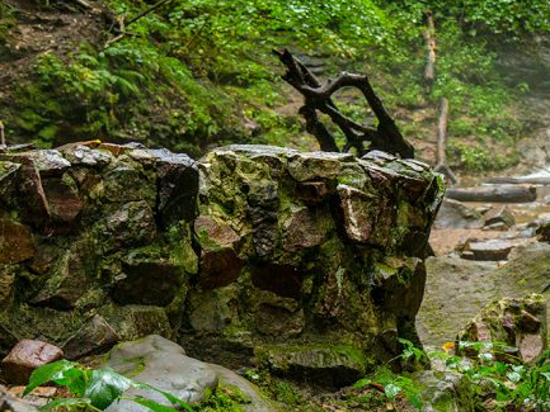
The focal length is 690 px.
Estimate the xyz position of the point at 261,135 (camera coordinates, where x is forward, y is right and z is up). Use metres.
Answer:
(10.49, -0.17, 1.06)

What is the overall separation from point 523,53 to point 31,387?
65.3ft

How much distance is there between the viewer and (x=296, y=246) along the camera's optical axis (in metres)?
4.09

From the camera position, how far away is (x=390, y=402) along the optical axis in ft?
12.8

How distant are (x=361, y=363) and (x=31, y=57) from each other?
21.3 feet

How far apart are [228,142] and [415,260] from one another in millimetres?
5823

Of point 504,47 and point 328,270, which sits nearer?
point 328,270

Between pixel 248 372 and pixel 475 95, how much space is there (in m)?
15.5

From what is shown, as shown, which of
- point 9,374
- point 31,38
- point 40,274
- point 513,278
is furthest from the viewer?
point 31,38

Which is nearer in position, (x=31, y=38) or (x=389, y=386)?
(x=389, y=386)

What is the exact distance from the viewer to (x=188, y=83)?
1007 centimetres

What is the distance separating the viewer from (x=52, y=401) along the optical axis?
2152 millimetres

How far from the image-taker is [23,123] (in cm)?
827

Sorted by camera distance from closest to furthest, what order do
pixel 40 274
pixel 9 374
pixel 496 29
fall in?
pixel 9 374 < pixel 40 274 < pixel 496 29

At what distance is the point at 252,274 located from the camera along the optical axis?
13.6 feet

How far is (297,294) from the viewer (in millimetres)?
4187

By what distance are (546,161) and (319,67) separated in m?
6.10

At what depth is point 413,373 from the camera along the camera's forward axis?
4381 mm

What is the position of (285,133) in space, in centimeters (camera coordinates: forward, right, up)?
(1122, 19, 116)

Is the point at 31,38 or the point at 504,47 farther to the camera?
the point at 504,47

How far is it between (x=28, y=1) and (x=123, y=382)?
9.19 m

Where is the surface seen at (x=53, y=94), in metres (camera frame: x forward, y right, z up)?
(8.48, -2.47, 1.27)

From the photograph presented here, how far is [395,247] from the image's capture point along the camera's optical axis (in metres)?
4.39
